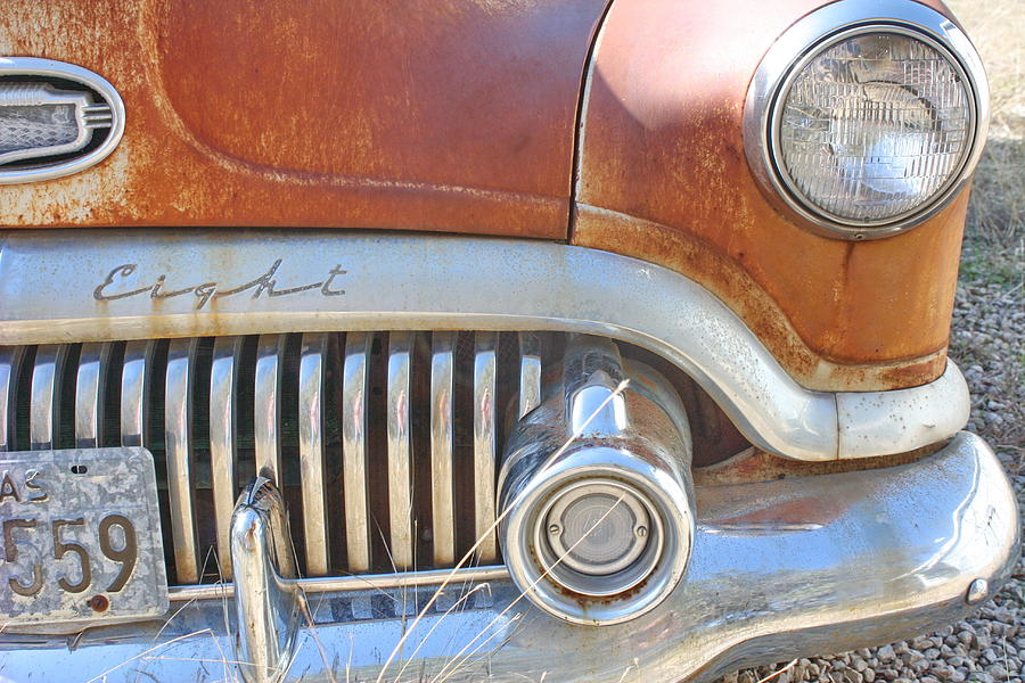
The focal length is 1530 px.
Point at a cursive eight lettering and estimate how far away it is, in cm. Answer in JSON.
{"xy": [211, 286], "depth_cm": 125.2}
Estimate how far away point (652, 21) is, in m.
1.28
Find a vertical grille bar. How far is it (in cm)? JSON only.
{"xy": [312, 450], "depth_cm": 129.8}
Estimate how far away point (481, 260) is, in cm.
127.0
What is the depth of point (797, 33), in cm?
120.2
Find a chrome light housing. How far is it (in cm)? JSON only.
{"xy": [599, 492], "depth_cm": 124.2}
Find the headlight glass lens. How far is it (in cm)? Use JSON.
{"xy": [872, 129], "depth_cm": 120.5}
